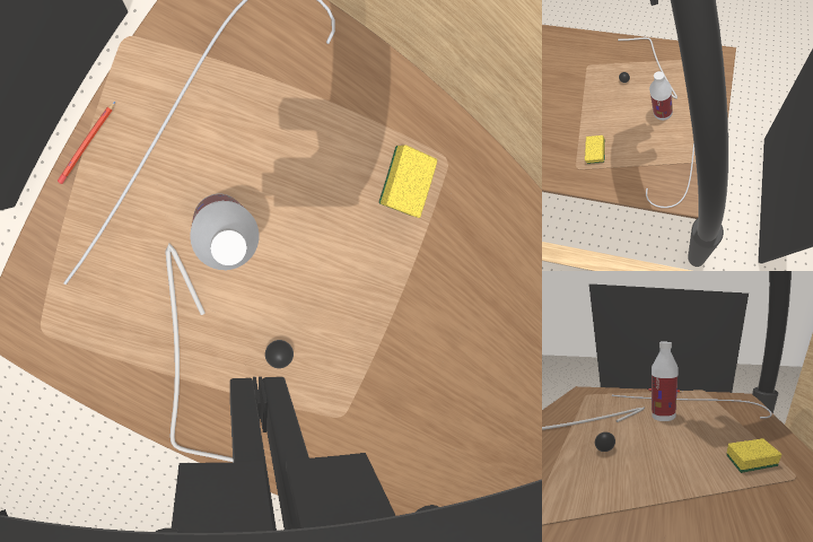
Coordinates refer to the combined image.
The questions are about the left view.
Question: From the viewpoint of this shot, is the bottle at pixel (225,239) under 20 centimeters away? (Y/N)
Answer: N

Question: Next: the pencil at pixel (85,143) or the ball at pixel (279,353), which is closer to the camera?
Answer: pencil

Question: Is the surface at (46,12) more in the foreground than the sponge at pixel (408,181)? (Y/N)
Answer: N

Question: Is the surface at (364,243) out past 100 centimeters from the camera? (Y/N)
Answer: N

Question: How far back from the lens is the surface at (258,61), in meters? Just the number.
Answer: 0.508

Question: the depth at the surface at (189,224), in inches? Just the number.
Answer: 21.3

